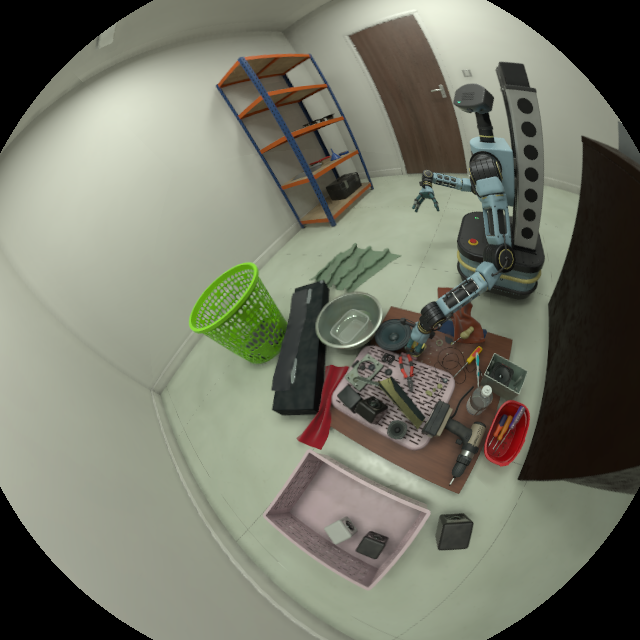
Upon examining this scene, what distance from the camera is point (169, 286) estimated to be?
1380mm

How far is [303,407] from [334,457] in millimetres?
237

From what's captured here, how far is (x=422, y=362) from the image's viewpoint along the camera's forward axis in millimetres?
792

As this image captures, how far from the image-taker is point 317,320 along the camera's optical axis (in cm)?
105.0

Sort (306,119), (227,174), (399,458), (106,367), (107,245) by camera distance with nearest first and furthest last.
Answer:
(399,458) < (107,245) < (106,367) < (227,174) < (306,119)

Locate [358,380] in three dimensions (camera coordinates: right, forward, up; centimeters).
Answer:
(15.3, 83.3, -24.1)

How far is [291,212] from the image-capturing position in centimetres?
203.2

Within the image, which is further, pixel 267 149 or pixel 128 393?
pixel 267 149

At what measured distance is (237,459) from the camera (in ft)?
2.79

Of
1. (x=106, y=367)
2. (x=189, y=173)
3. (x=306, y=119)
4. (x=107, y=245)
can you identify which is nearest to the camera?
(x=107, y=245)

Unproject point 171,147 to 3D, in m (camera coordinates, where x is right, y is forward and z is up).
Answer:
(-1.133, 1.003, 1.316)

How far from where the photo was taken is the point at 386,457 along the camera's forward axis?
0.63 metres

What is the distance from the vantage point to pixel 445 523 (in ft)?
1.06

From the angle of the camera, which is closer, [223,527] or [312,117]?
[223,527]

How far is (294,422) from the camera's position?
0.88m

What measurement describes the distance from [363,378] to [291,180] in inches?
73.09

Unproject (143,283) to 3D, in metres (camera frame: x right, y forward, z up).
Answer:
(-1.299, 1.215, 0.269)

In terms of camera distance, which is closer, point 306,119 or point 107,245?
point 107,245

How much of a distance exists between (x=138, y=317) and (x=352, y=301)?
153.8 centimetres

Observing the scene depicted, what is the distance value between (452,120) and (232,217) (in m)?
2.46

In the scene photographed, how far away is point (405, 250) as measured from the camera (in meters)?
1.27

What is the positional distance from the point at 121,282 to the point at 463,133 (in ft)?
11.05

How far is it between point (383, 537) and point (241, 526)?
2.038ft
